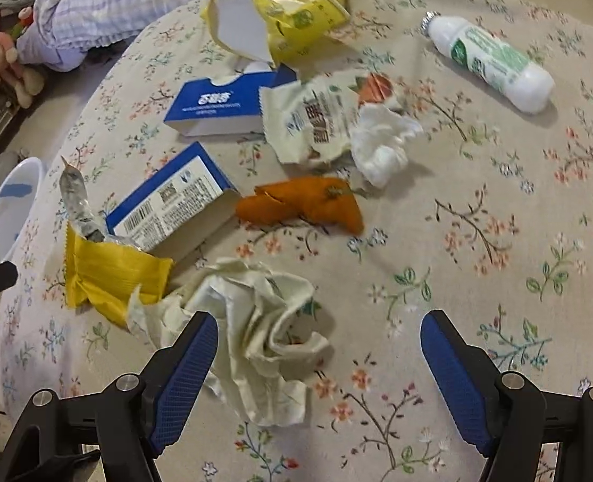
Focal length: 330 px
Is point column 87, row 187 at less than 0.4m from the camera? yes
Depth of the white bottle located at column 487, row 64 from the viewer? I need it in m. 0.179m
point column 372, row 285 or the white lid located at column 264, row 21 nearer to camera point column 372, row 285
